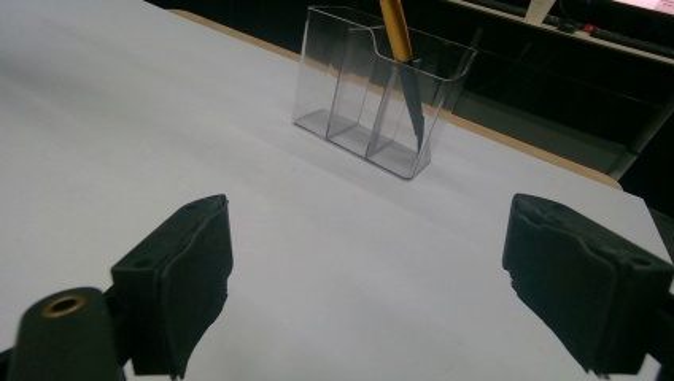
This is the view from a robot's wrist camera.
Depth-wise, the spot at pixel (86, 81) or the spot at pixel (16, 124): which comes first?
The spot at pixel (16, 124)
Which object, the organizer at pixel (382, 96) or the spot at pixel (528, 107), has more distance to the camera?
The spot at pixel (528, 107)
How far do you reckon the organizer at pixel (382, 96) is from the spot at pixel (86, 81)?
~10.4 inches
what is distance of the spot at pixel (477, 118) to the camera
~66.2 inches
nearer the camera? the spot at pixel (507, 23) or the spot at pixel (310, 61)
The spot at pixel (310, 61)
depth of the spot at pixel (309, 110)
~12.3 inches
